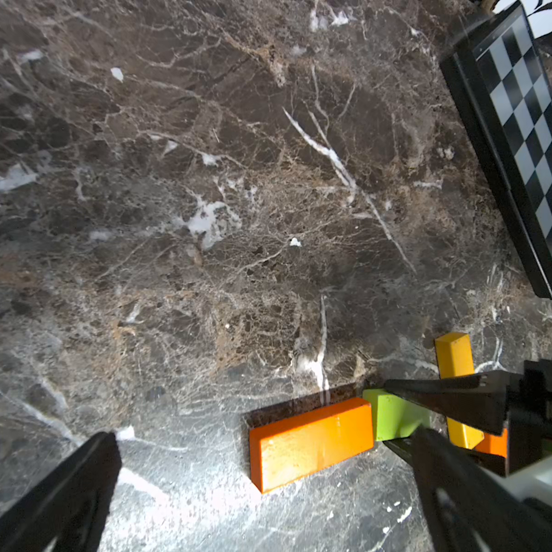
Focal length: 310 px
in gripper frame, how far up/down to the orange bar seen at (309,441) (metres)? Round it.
The gripper should go 0.09m down.

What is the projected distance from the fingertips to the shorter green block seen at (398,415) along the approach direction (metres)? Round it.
Estimated 0.09m.

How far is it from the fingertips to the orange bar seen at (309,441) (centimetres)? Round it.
11cm from the fingertips.

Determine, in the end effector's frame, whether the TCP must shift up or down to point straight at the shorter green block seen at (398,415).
Shift down.

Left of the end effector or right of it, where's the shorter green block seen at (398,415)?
Pretty sure it's right.

